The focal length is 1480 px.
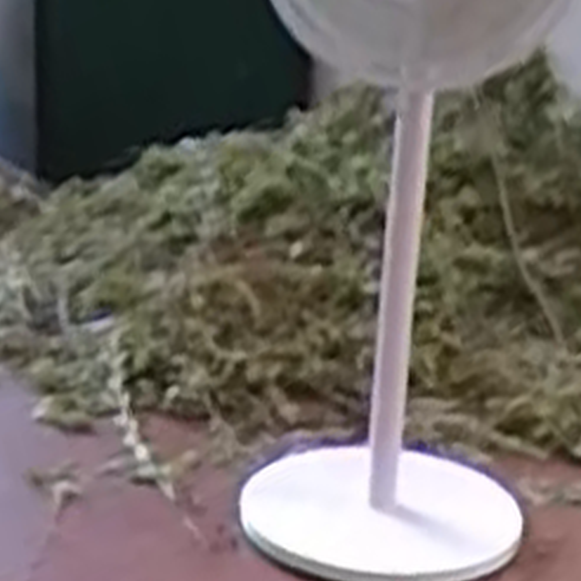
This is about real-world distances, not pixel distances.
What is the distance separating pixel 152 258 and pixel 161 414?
0.40 metres

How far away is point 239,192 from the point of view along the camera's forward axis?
2432 mm

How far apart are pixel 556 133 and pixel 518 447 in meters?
0.76

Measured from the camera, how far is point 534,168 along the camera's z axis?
2.67 metres

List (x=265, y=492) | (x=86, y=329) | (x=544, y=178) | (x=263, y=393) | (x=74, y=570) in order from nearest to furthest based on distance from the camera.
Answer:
(x=74, y=570) → (x=265, y=492) → (x=263, y=393) → (x=86, y=329) → (x=544, y=178)

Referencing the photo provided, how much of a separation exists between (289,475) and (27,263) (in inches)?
31.29

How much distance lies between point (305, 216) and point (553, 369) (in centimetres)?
46.4

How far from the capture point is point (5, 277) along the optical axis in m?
2.50

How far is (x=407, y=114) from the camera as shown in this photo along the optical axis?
5.522 ft

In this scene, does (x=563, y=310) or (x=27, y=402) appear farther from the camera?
(x=563, y=310)

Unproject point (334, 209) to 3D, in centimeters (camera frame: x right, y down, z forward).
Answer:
(6.9, -13.1, 242.0)

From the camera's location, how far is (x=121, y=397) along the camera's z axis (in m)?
2.19

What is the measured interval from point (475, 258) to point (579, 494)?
575 millimetres

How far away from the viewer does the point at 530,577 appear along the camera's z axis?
1784mm

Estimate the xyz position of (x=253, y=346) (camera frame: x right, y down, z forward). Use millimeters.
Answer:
(-54, 82, 2181)

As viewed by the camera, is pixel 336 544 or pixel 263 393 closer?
pixel 336 544

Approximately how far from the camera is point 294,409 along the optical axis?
2157 millimetres

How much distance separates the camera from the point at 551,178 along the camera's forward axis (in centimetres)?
268.5

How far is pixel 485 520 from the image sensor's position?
6.177 feet

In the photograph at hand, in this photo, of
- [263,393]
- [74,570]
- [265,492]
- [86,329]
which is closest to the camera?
[74,570]

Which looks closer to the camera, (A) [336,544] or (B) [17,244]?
(A) [336,544]

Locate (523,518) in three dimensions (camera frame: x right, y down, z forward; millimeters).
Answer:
(295, 290, 1902)

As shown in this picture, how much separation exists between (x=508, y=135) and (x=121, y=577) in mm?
1305
